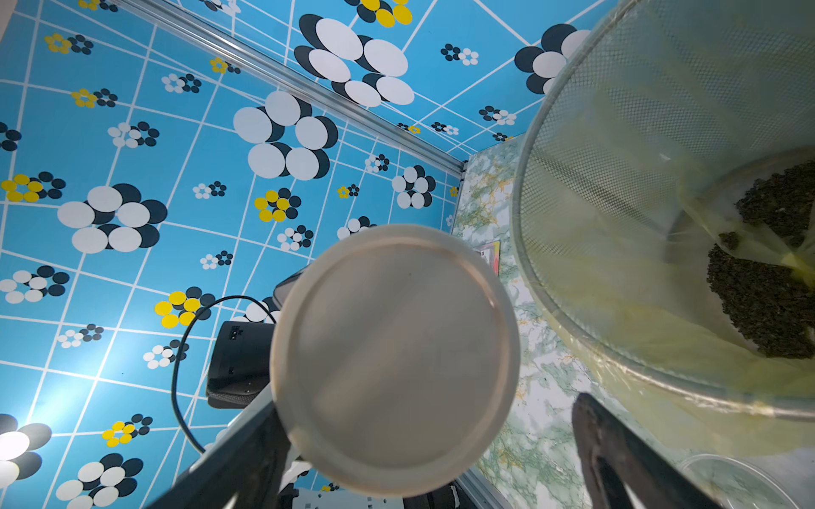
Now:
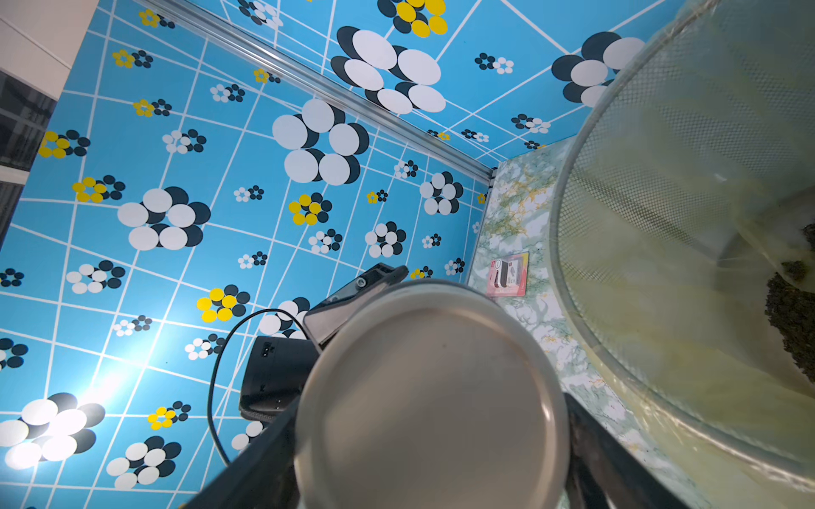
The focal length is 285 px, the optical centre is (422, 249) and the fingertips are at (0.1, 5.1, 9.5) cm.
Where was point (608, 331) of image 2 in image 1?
[567, 297]
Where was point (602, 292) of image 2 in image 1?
[562, 264]
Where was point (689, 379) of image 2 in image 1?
[636, 332]
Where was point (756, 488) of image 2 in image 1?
[689, 418]
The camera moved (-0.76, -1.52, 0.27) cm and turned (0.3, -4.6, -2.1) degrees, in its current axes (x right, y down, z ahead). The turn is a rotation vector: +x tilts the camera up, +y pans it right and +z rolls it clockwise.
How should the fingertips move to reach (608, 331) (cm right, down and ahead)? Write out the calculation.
Same point in image 1: (567, 297)
Lens distortion: small
With the camera's turn undone = (567, 297) rotated by (-0.3, 4.6, 2.1) degrees = (595, 307)
Parallax in y = 307 - 331 = -24 px
Pixels from centre = 307 - 249 = 58 px
Depth = (focal length * move down - pixels from centre * move ahead) / parallax = (285 * (-1.52) - 58 * 0.27) / (-24) = (-433.2 - 15.66) / (-24) = -448.86 / (-24) = 18.7 cm
Right of the camera ≈ 12.2 cm
Down from the camera ≈ 5.0 cm
Offset = (right, down, depth) - fingertips = (12.2, 5.0, 18.7) - (0.1, 5.1, 9.5) = (12.1, -0.1, 9.2) cm
Is that point where the fingertips would close? no
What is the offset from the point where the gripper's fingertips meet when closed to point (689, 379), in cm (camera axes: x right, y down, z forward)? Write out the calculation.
Same point in image 1: (636, 332)
Lens distortion: small, but non-square pixels can throw off triangulation
Estimated depth ≈ 16.7 cm
Right of the camera ≈ 15.6 cm
Down from the camera ≈ 7.2 cm
Offset = (right, down, depth) - fingertips = (15.6, 7.2, 16.7) - (0.1, 5.1, 9.5) = (15.5, 2.1, 7.2) cm
Is that point where the fingertips would close? no
